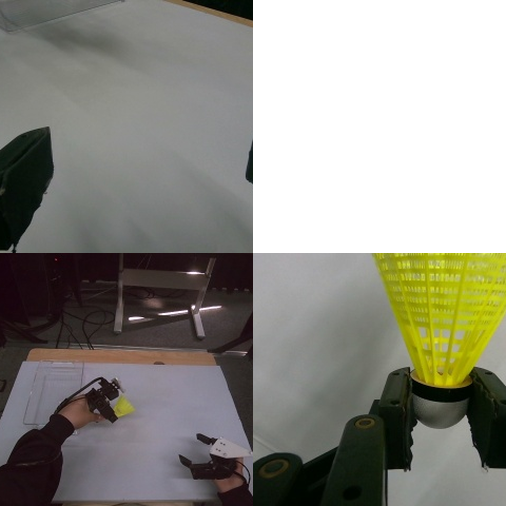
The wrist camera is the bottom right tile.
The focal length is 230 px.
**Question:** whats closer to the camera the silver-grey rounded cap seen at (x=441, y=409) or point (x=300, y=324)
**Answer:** Should be the silver-grey rounded cap seen at (x=441, y=409).

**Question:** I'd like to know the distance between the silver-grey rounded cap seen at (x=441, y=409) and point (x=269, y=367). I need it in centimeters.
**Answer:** About 15.0 cm, straight-line.

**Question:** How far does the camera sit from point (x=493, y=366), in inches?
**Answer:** It's 7.0 in away.

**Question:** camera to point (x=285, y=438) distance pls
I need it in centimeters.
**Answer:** The camera is 18.9 cm from point (x=285, y=438).

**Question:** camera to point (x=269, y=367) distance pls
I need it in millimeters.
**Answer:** Somewhere near 188 mm.

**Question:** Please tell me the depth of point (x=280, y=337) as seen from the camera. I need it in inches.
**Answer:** Point (x=280, y=337) sits about 7.4 in away.

